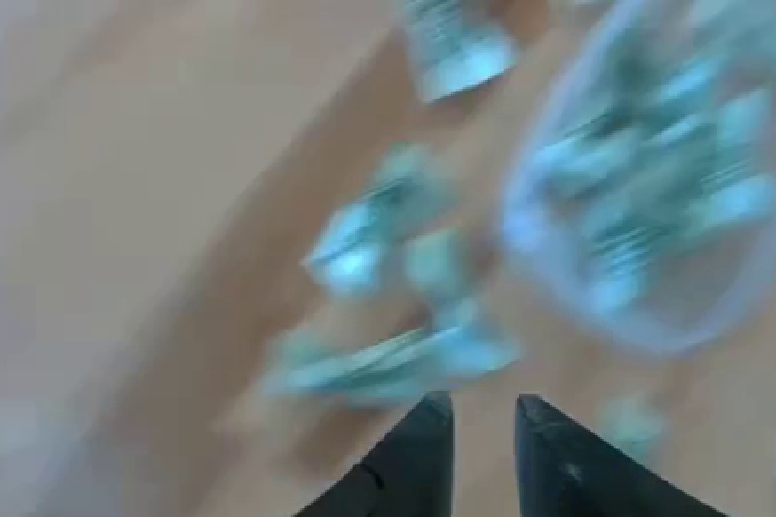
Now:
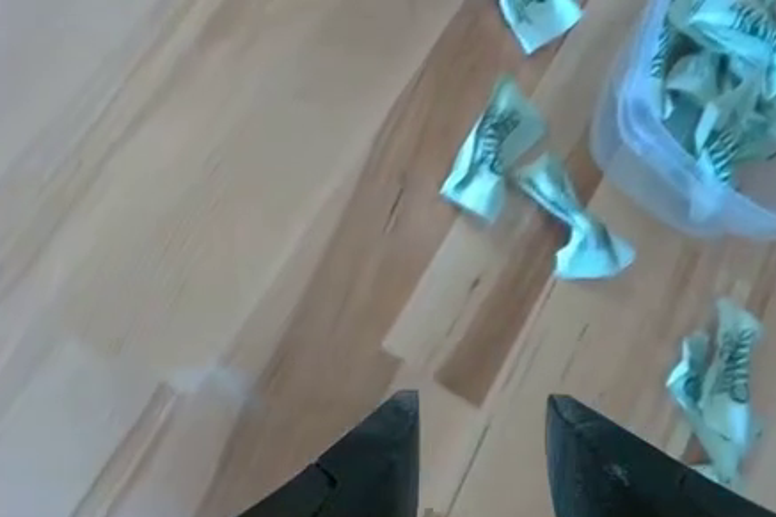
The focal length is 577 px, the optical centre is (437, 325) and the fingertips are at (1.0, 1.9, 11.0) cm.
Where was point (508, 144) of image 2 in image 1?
[397, 213]
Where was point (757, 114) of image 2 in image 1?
[671, 216]
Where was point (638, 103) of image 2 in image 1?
[528, 193]
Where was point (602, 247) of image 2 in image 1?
[486, 340]
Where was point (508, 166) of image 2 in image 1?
[397, 235]
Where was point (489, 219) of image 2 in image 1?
[354, 300]
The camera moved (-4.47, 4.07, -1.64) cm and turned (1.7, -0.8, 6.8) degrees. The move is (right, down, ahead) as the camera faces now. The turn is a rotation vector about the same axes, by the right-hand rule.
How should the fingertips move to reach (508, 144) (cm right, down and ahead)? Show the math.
Match in image 1: (397, 213)
Lens distortion: small
Corrected for the turn = (397, 213) rotated by (-1.7, 0.8, -6.8) degrees = (393, 236)
Parallax in x = 393 − 508 = -115 px
Pixels from centre = 393 − 437 = -44 px
Depth = (focal length × move right − pixels from centre × move ahead) ÷ parallax = (577 × (-4.47) − (-44) × (-1.64)) ÷ (-115) = (-2579.19 − 72.16) ÷ (-115) = -2651.35 ÷ (-115) = 23.1 cm
Right of the camera = (x − centre x) × depth ÷ focal length = (508 − 437) × 23.1 ÷ 577 = 2.8 cm
Down from the camera = (y − centre y) × depth ÷ focal length = (144 − 325) × 23.1 ÷ 577 = -7.2 cm
From the fingertips = (right, down, depth) − fingertips = (2.8, -7.2, 23.1) − (1.0, 1.9, 11.0) = (1.8, -9.1, 12.1) cm
Would the fingertips close on that exact spot? no
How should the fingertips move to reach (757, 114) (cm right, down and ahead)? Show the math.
Match in image 1: (671, 216)
Lens distortion: small
Corrected for the turn = (671, 216) rotated by (-1.7, 0.8, -6.8) degrees = (665, 206)
Parallax in x = 665 − 757 = -92 px
Pixels from centre = 665 − 437 = 228 px
Depth = (focal length × move right − pixels from centre × move ahead) ÷ parallax = (577 × (-4.47) − 228 × (-1.64)) ÷ (-92) = (-2579.19 − (-373.92)) ÷ (-92) = -2205.27 ÷ (-92) = 24.0 cm
Right of the camera ≈ 13.5 cm
Down from the camera ≈ -8.9 cm
From the fingertips = (right, down, depth) − fingertips = (13.5, -8.9, 24.0) − (1.0, 1.9, 11.0) = (12.5, -10.8, 13.0) cm
Would the fingertips close on that exact spot? no
